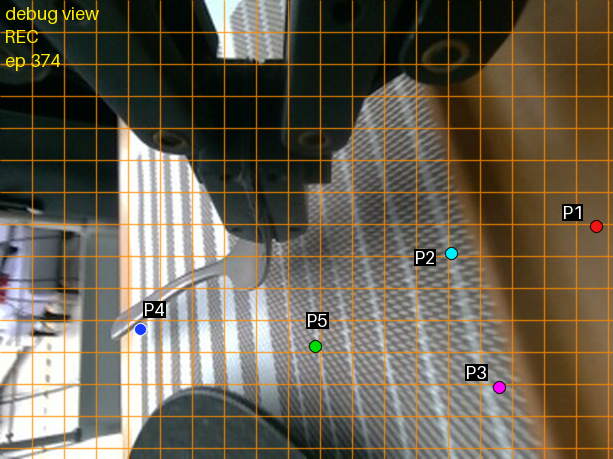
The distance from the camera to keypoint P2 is 0.09 meters.
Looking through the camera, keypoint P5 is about 0.12 meters away.
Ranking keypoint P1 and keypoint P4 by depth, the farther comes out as keypoint P4.
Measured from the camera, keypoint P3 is 0.08 meters away.
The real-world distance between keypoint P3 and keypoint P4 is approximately 0.20 meters.
